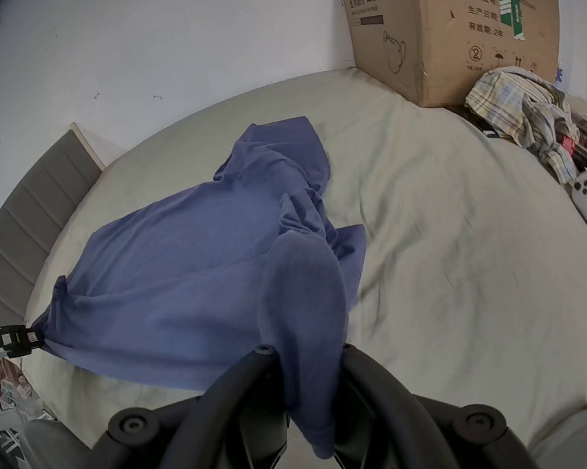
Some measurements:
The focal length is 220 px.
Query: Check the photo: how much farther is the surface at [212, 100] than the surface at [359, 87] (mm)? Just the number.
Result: 341
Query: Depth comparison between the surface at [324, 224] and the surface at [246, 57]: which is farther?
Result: surface at [246, 57]
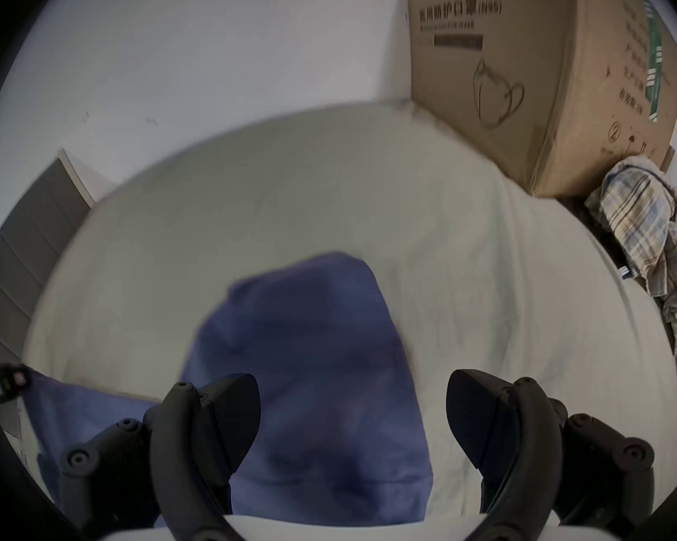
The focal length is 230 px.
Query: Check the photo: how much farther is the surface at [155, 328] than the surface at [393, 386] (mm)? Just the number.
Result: 54
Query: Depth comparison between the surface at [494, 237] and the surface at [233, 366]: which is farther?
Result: surface at [494, 237]
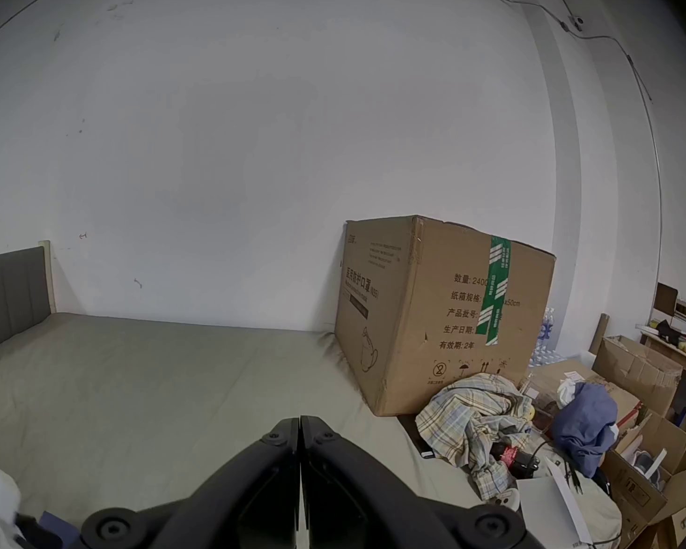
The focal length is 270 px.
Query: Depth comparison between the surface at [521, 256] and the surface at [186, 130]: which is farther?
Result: surface at [186, 130]
